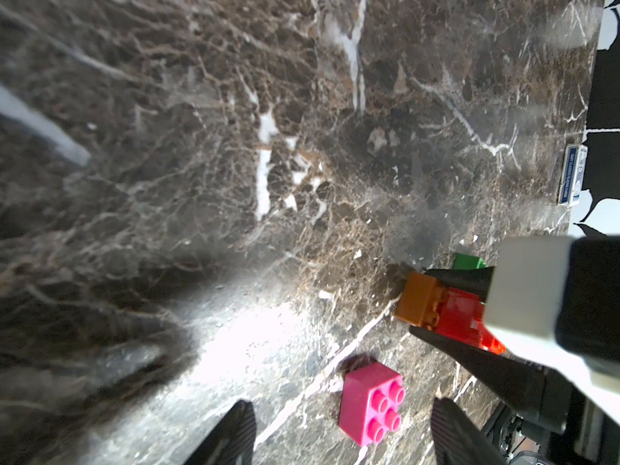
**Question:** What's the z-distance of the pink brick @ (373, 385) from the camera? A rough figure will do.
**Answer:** 0.16 meters

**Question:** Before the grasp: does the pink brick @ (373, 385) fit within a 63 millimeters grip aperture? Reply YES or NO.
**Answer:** YES

